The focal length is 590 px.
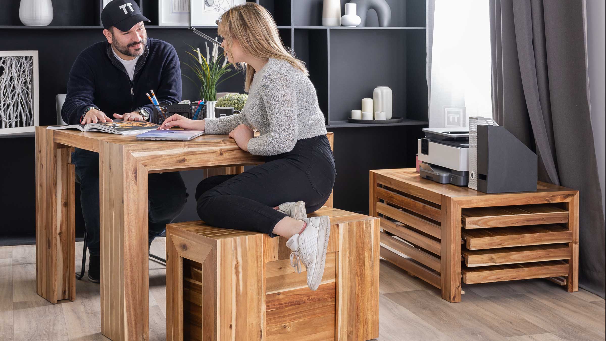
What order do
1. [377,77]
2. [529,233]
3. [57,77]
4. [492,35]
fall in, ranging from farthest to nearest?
[377,77] → [57,77] → [492,35] → [529,233]

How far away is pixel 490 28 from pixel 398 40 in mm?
1192

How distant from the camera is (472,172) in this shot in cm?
245

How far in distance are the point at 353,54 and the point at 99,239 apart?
2.06 metres

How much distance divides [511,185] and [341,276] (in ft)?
3.06

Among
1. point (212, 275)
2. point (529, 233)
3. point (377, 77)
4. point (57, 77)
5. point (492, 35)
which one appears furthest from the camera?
point (377, 77)

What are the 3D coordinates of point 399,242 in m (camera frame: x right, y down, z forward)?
(0.45, 0.34, 2.79)

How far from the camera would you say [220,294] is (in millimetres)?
1643

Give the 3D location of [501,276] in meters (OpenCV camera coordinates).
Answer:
(0.79, 0.42, 2.35)

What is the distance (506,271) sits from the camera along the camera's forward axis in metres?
2.35

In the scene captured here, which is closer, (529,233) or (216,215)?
(216,215)

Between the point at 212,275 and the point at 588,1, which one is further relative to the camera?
the point at 588,1

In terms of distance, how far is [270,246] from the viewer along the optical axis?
5.68 ft

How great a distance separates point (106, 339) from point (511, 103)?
1956 mm

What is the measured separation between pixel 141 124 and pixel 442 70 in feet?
6.27

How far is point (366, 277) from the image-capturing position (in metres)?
1.92

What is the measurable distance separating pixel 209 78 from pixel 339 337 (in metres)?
1.96

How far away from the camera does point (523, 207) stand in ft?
8.09

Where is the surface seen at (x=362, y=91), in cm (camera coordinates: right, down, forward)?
(39, -53, 395)

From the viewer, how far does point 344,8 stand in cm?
379

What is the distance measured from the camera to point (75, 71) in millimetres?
2695

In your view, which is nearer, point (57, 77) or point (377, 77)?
point (57, 77)

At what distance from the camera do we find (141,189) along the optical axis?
1832 millimetres
